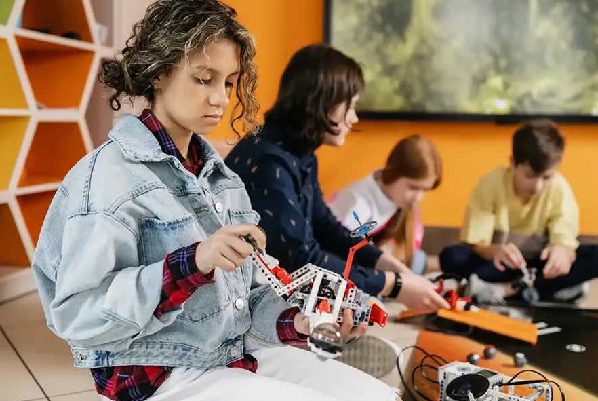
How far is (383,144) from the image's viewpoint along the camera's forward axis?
117 inches

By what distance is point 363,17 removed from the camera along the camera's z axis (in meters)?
2.86

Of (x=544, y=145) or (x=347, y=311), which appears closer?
(x=347, y=311)

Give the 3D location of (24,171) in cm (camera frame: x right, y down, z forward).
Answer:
(-102, -11, 244)

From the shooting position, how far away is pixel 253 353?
3.54 feet

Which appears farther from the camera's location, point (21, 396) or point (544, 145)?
point (544, 145)

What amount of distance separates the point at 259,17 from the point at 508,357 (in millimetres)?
1915

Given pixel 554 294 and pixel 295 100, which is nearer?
pixel 295 100

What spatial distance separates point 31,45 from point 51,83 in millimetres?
176

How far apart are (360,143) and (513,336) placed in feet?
4.70

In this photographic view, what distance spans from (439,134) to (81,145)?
4.99 ft

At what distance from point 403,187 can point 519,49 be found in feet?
3.44

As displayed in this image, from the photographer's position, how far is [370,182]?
7.25ft

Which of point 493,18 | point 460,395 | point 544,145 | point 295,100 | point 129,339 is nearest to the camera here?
point 129,339

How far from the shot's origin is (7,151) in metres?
2.01

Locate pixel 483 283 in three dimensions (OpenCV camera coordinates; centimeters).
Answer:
(61, 27, 217)

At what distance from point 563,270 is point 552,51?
1.07 meters

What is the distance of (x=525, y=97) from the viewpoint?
282 centimetres

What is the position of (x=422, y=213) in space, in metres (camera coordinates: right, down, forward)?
(0.56, 0.06, 2.98)

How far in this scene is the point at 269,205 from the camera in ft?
4.53

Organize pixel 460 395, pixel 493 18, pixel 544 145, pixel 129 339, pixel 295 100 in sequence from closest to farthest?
1. pixel 129 339
2. pixel 460 395
3. pixel 295 100
4. pixel 544 145
5. pixel 493 18

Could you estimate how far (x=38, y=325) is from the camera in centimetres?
182

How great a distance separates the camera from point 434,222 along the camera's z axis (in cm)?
298
